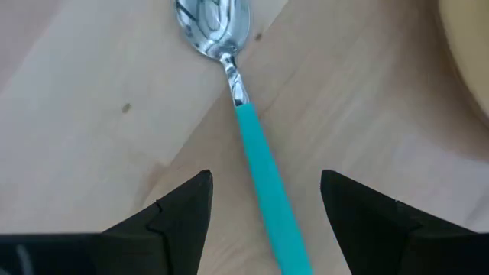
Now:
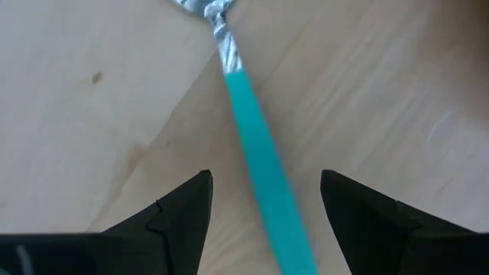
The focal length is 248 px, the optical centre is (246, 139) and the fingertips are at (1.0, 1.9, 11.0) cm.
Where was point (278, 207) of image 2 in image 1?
[278, 214]
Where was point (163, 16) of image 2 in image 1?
[184, 59]
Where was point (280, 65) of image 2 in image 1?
[279, 96]
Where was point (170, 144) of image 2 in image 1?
[185, 165]
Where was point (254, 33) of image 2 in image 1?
[257, 71]
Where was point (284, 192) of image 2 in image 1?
[283, 201]
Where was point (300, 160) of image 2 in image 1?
[295, 174]
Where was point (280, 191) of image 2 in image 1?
[279, 200]
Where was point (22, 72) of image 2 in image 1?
[62, 103]
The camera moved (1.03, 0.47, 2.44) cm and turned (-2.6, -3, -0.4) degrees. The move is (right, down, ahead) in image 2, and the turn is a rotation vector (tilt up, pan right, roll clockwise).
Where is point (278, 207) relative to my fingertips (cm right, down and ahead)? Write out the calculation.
Match in image 1: (278, 214)
Lens distortion: small
Corrected for the turn = (278, 214) rotated by (2.6, 3, 0.4) degrees = (290, 203)
Parallax in x = 290 − 278 = 12 px
Pixels from centre = 290 − 246 = 44 px
Depth = (focal length × move right − pixels from centre × move ahead) / parallax = (248 × 1.03 − 44 × 2.44) / 12 = (255.44 − 107.36) / 12 = 148.08 / 12 = 12.3 cm
Right of the camera = (x − centre x) × depth / focal length = (278 − 246) × 12.3 / 248 = 1.6 cm
Down from the camera = (y − centre y) × depth / focal length = (207 − 139) × 12.3 / 248 = 3.4 cm
From the fingertips = (right, down, depth) − fingertips = (1.6, 3.4, 12.3) − (1.0, 1.9, 11.0) = (0.6, 1.5, 1.3) cm
Between the fingers? no
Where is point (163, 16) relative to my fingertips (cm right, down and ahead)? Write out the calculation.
Match in image 1: (184, 59)
Lens distortion: small
Corrected for the turn = (184, 59) rotated by (2.6, 3, 0.4) degrees = (197, 47)
Parallax in x = 197 − 163 = 34 px
Pixels from centre = 197 − 246 = -49 px
Depth = (focal length × move right − pixels from centre × move ahead) / parallax = (248 × 1.03 − (-49) × 2.44) / 34 = (255.44 − (-119.56)) / 34 = 375 / 34 = 11.0 cm
Right of the camera = (x − centre x) × depth / focal length = (163 − 246) × 11.0 / 248 = -3.7 cm
Down from the camera = (y − centre y) × depth / focal length = (16 − 139) × 11.0 / 248 = -5.5 cm
From the fingertips = (right, down, depth) − fingertips = (-3.7, -5.5, 11.0) − (1.0, 1.9, 11.0) = (-4.7, -7.4, 0.0) cm
Between the fingers? no
